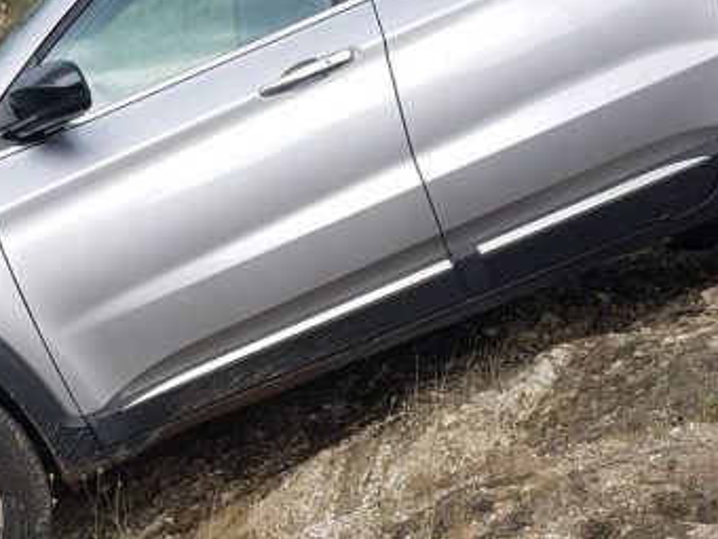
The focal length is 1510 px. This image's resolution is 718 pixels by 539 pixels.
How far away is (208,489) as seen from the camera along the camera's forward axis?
5.33m

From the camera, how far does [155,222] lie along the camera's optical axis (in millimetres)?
4211

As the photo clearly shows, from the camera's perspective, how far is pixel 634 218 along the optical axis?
14.8ft

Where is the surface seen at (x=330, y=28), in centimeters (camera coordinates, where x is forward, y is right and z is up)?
(434, -8, 70)

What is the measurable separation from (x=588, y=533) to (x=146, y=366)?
4.43 ft

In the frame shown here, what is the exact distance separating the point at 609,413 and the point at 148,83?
5.48 ft

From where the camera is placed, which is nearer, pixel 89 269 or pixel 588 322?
pixel 89 269

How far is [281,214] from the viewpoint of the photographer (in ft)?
13.9

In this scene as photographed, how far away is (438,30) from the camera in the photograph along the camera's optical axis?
14.2ft

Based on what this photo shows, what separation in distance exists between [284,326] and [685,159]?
128 cm

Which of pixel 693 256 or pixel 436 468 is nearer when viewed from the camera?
pixel 436 468

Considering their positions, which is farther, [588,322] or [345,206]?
[588,322]

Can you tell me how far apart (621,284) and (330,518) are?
5.79 ft

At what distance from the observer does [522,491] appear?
405 cm

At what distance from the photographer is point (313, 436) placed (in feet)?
17.9

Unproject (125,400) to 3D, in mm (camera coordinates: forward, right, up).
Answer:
(4342, -674, -376)

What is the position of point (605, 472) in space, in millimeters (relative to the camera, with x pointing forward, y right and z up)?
(4053, 645, -531)

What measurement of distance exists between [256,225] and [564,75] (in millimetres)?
990

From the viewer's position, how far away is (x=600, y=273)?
5.84 m

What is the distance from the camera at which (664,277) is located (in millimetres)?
5695

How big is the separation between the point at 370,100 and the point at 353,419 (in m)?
1.53
